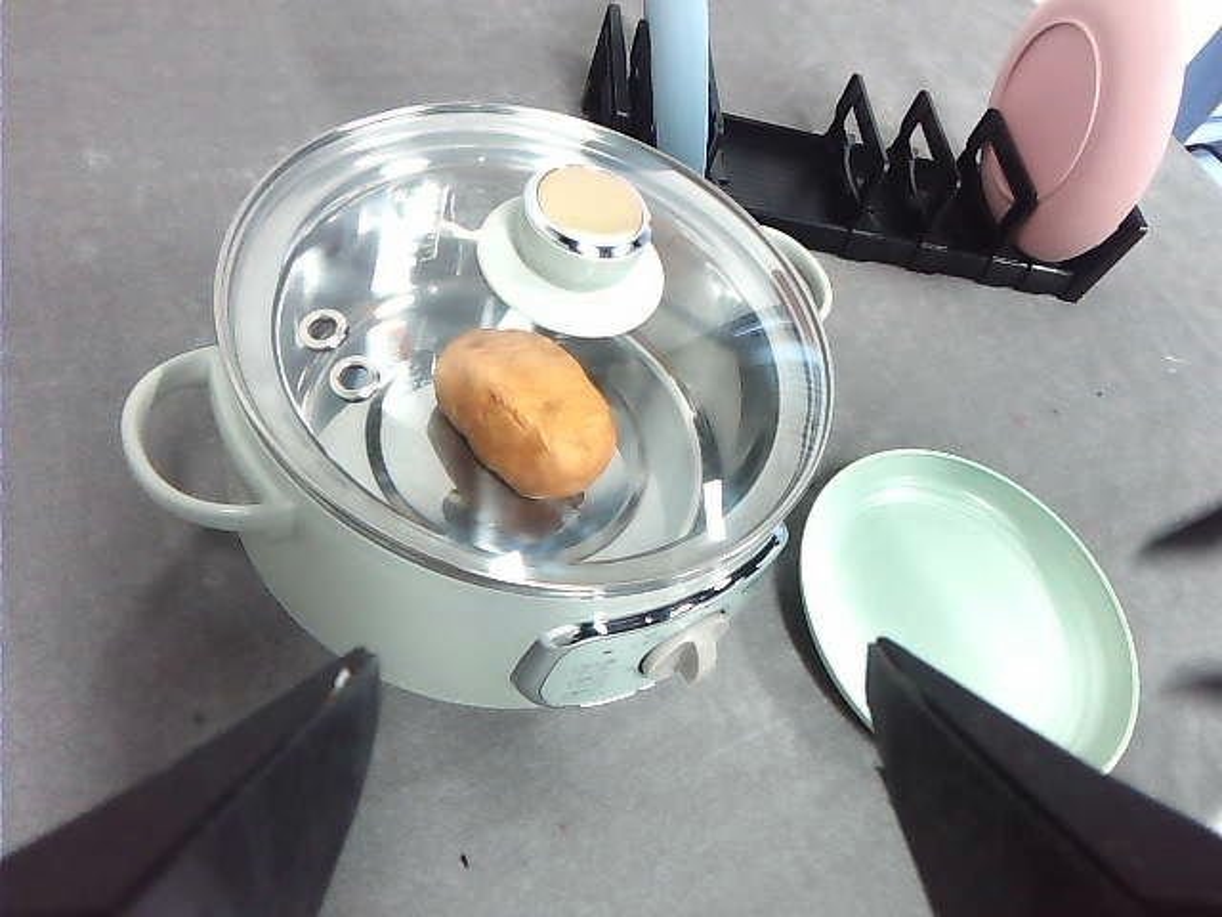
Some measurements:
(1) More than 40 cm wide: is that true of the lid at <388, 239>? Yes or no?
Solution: no
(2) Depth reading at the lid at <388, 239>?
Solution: The range from the camera to the lid at <388, 239> is 39.3 cm.
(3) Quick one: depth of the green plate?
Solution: Looking through the camera, the green plate is about 51.9 cm away.
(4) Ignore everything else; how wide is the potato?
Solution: Side to side, the width of the potato is about 6.1 cm.
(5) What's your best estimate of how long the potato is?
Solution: The true length of the potato, not its pixel size, is 8.8 cm.
